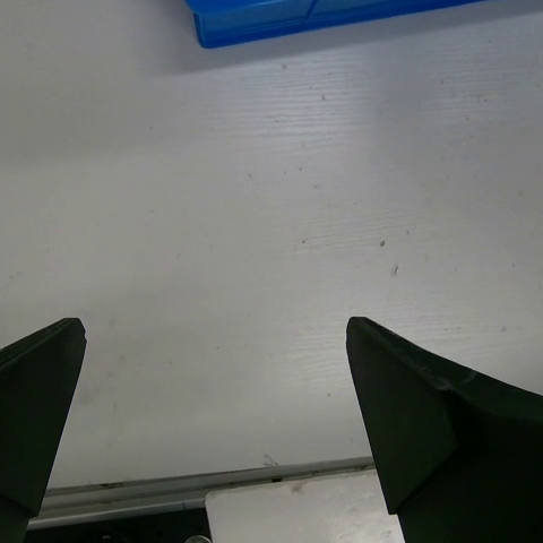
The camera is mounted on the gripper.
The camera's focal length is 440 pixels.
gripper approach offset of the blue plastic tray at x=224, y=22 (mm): 261
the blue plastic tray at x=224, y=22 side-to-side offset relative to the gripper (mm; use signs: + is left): -3
